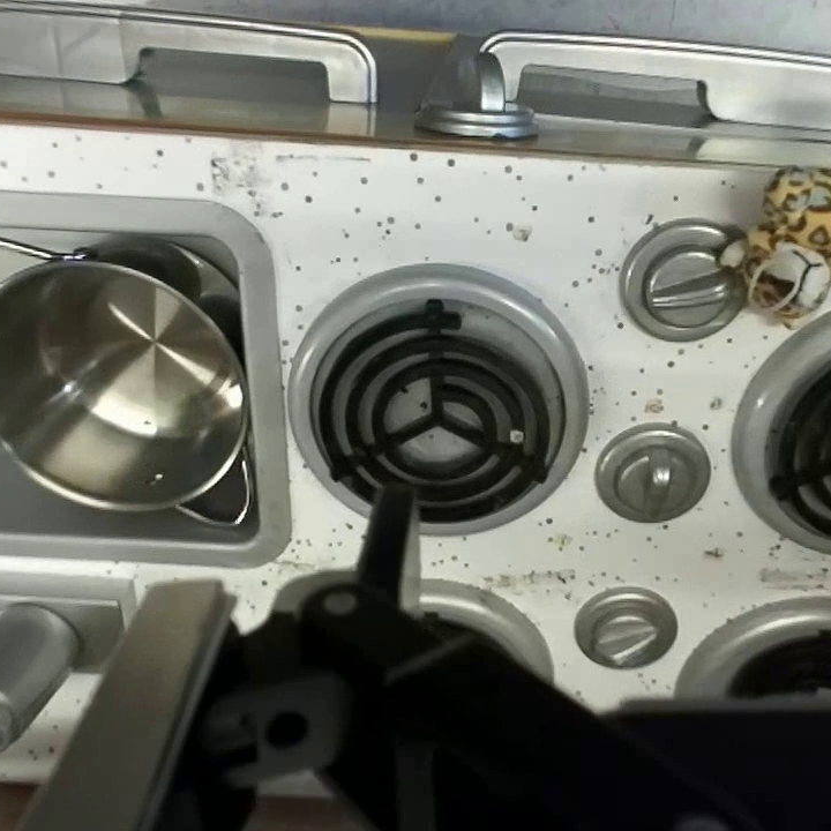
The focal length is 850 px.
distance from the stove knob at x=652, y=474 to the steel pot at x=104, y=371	26.5 cm
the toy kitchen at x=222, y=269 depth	36.4 cm
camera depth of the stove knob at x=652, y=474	39.6 cm
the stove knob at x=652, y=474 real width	5.3 cm
